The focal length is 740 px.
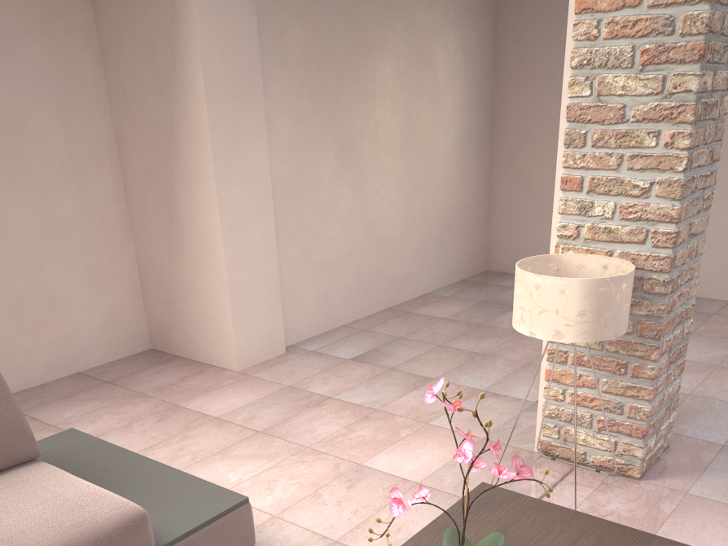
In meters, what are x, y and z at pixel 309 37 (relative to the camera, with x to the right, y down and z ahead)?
(-0.29, -1.22, 4.45)

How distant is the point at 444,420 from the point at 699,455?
3.62ft

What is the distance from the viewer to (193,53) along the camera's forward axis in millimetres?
3803

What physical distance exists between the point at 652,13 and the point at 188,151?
229 cm

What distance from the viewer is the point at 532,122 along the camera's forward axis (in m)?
5.93

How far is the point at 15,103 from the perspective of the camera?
3879 mm

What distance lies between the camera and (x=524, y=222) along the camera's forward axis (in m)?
6.10

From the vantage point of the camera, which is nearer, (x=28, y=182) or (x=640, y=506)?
(x=640, y=506)

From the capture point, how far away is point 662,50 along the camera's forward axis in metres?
2.49

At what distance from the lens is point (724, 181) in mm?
5144

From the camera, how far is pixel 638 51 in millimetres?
2539

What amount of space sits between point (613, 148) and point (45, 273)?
2.89 meters

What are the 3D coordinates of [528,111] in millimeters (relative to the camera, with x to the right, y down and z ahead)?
(1227, -1154, 5938)

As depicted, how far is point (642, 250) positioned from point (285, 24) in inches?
96.9

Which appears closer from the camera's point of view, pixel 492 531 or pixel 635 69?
pixel 492 531

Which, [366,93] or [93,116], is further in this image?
[366,93]

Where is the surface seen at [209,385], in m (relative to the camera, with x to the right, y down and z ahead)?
(-0.82, 0.59, 3.90)

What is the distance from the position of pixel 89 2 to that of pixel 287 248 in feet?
4.97

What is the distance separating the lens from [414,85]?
5267 millimetres

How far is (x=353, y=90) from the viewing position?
4.79 meters

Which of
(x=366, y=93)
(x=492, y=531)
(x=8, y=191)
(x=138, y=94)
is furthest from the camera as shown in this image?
(x=366, y=93)

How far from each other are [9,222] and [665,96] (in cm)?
303

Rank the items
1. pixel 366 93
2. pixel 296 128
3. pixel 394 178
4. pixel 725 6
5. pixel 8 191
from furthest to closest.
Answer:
pixel 394 178 → pixel 366 93 → pixel 296 128 → pixel 8 191 → pixel 725 6
